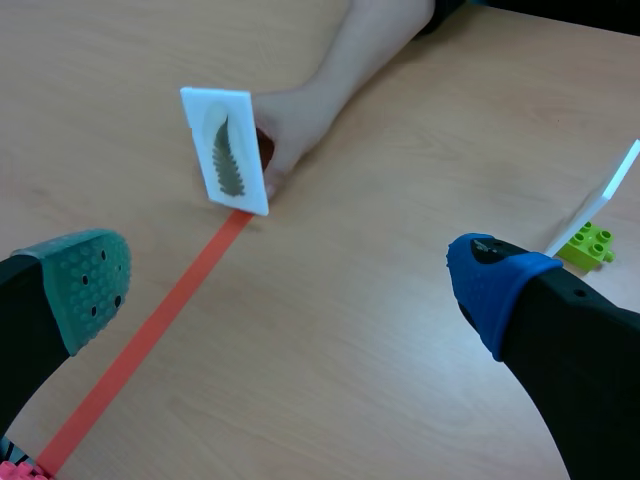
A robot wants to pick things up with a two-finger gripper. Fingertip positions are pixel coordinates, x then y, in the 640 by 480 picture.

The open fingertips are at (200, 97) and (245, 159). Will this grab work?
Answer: No

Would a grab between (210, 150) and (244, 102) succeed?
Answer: Yes

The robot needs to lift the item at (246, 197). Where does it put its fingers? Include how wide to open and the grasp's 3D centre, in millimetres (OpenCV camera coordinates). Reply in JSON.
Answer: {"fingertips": [[176, 115], [270, 138]], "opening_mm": 87, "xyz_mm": [-83, -88, 309]}

